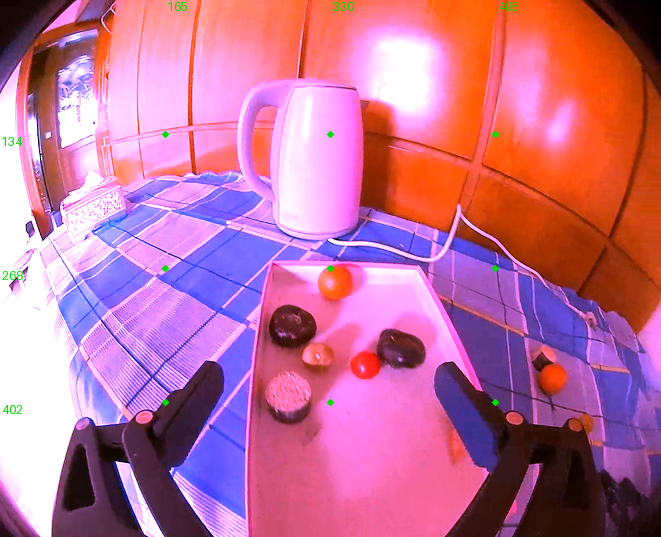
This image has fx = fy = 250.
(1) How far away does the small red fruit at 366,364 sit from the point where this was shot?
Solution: around 205 mm
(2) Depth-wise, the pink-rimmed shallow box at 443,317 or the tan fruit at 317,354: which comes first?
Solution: the tan fruit
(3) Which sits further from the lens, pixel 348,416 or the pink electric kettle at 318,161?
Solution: the pink electric kettle at 318,161
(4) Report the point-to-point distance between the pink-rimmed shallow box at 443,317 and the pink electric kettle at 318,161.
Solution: around 255 mm
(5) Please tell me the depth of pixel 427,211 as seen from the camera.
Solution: around 482 mm
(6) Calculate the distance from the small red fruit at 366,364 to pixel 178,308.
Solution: around 217 mm
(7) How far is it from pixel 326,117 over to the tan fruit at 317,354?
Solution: around 291 mm
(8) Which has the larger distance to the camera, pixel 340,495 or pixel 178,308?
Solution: pixel 178,308
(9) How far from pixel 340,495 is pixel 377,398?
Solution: around 91 mm
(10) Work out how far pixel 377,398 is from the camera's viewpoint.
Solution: around 202 mm
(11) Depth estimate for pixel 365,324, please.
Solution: around 267 mm
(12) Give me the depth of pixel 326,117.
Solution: around 282 mm
